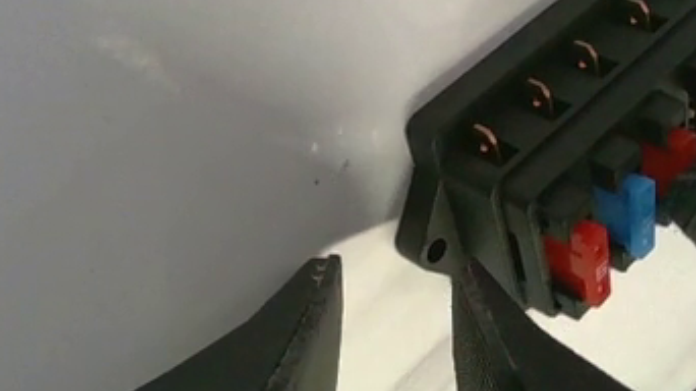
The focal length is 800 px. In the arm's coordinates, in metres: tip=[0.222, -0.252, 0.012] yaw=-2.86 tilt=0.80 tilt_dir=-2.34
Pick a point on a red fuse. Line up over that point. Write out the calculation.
Red fuse: pixel (583, 259)
Spot straight below the gripper: (364, 266)
Error right in the picture ≈ 0.018 m
Error up in the picture ≈ 0.011 m
Picture right, in the arm's axes = (cos(yaw), sin(yaw)) = (cos(-2.86), sin(-2.86)) = (-0.961, -0.278)
Picture up, in the arm's axes = (-sin(yaw), cos(yaw)) = (0.278, -0.961)
Move = error right × picture right + error up × picture up = 0.018 × (-0.961, -0.278) + 0.011 × (0.278, -0.961) = (-0.014, -0.016) m
Goal = tip + move = (0.222, -0.252) + (-0.014, -0.016) = (0.208, -0.268) m
Length of the move = √((-0.014)² + (-0.016)²) = 0.021 m
Already lined up (within 0.02 m)? 0.021 ≥ 0.02, so no
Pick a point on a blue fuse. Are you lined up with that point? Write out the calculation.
Blue fuse: pixel (627, 208)
Spot straight below the gripper: (364, 266)
Error right in the picture ≈ 0.030 m
Error up in the picture ≈ 0.016 m
Picture right, in the arm's axes = (cos(yaw), sin(yaw)) = (cos(-2.86), sin(-2.86)) = (-0.961, -0.278)
Picture up, in the arm's axes = (-sin(yaw), cos(yaw)) = (0.278, -0.961)
Move = error right × picture right + error up × picture up = 0.030 × (-0.961, -0.278) + 0.016 × (0.278, -0.961) = (-0.024, -0.024) m
Goal = tip + move = (0.222, -0.252) + (-0.024, -0.024) = (0.198, -0.276) m
Length of the move = √((-0.024)² + (-0.024)²) = 0.034 m
Lined up (within 0.02 m)? 0.034 ≥ 0.02, so no
